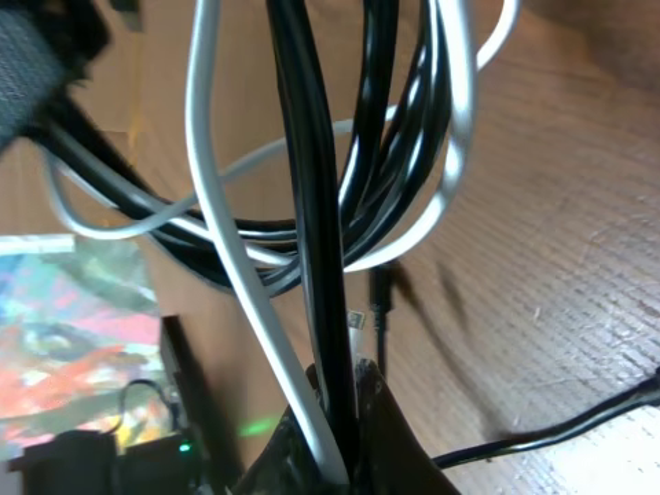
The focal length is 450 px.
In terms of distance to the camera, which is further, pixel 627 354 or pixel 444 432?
pixel 444 432

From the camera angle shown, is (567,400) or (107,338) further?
(107,338)

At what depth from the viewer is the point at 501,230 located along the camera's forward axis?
15.5 centimetres

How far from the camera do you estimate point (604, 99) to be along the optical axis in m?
0.124

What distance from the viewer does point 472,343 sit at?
0.555 feet

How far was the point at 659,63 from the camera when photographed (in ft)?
0.367

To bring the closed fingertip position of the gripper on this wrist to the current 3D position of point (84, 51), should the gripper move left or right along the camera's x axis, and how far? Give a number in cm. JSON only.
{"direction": "left", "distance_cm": 5.3}

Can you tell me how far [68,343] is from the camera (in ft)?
3.118

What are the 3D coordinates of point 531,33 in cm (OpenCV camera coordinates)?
(6.4, -6.8, 14.1)

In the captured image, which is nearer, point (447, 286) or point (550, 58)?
point (550, 58)

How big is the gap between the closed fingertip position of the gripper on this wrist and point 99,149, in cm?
8.4

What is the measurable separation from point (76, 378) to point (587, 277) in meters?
1.123

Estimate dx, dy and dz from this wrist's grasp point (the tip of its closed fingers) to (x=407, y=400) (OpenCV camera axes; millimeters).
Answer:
(35, 36, 108)

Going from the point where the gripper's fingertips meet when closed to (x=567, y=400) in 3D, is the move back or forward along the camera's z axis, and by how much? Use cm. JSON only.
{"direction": "forward", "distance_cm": 4.3}

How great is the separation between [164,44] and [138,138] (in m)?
0.241

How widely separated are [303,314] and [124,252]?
0.749m

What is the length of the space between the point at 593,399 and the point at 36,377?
1108 mm

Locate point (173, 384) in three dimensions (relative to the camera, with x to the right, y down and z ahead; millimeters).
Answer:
(-176, 154, 503)

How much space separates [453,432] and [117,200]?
0.151m

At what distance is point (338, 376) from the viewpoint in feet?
0.225

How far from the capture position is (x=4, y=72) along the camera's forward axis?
82mm

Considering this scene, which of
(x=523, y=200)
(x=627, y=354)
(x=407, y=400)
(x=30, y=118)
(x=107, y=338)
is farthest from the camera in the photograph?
(x=107, y=338)

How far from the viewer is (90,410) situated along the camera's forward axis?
3.480 feet

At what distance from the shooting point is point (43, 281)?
861 mm

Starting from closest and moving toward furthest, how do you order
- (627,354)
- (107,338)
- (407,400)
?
(627,354)
(407,400)
(107,338)

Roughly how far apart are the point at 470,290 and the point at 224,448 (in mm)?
352

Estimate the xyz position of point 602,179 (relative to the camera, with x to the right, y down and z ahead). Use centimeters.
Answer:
(7.7, -1.9, 12.5)
